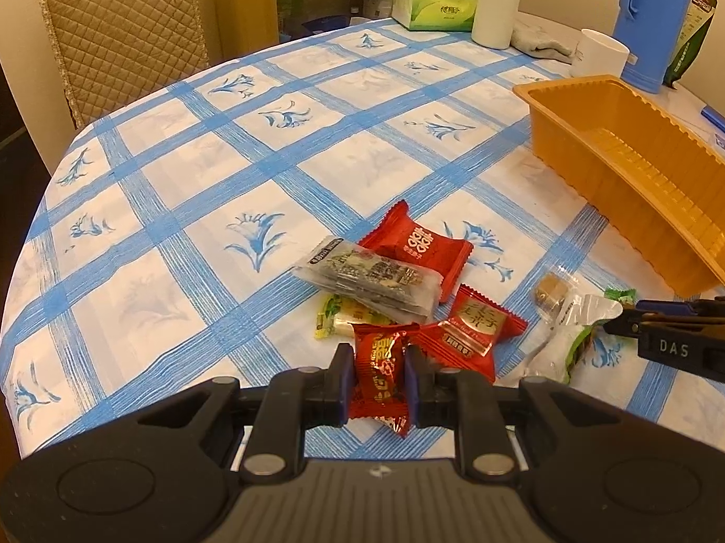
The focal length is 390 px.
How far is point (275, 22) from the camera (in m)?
0.86
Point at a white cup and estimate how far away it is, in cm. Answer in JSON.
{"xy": [597, 55], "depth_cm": 45.6}
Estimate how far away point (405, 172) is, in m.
0.34
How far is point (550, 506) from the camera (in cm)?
4.6
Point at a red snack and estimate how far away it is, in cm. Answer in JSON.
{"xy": [379, 345], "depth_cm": 14.5}
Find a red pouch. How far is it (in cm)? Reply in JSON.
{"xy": [399, 239], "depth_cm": 25.3}
